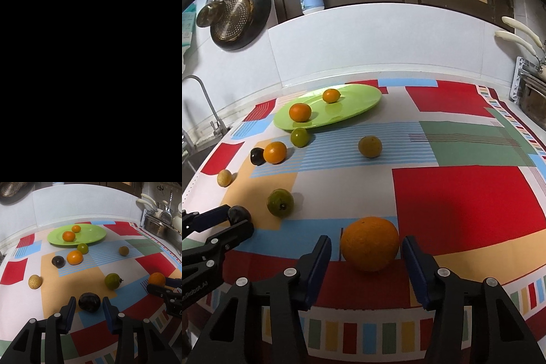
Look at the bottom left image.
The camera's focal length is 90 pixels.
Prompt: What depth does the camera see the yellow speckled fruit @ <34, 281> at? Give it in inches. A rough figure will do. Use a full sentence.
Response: The distance from the camera to the yellow speckled fruit @ <34, 281> is 5 inches.

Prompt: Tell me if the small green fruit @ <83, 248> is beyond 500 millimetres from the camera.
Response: nope

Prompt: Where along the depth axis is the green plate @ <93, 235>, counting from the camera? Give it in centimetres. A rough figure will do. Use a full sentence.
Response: The camera is separated from the green plate @ <93, 235> by 29 centimetres.

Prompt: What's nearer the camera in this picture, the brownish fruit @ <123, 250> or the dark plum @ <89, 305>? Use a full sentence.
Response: Out of the brownish fruit @ <123, 250> and the dark plum @ <89, 305>, closest to the camera is the dark plum.

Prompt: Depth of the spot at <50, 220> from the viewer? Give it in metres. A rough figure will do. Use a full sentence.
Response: Relative to the camera, the spot at <50, 220> sits at a depth of 0.33 metres.

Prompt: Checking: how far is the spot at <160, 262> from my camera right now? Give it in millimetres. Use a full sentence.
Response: The estimated depth of the spot at <160, 262> from the camera is 219 millimetres.

